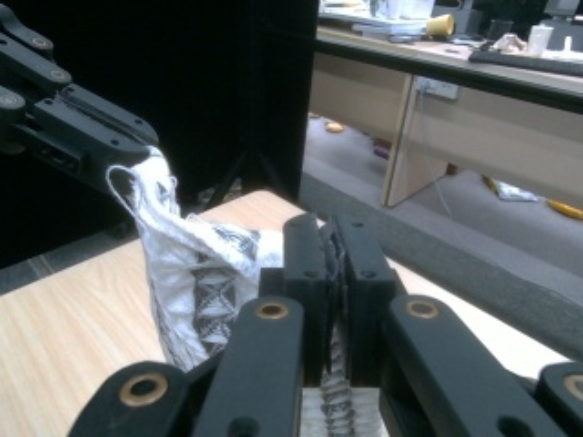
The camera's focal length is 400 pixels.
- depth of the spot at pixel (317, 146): 250.7 centimeters
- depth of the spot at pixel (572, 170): 135.1 centimeters
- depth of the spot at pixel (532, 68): 131.0 centimeters
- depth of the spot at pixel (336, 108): 199.7 centimeters
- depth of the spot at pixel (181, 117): 140.3 centimeters
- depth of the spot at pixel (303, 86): 145.9 centimeters
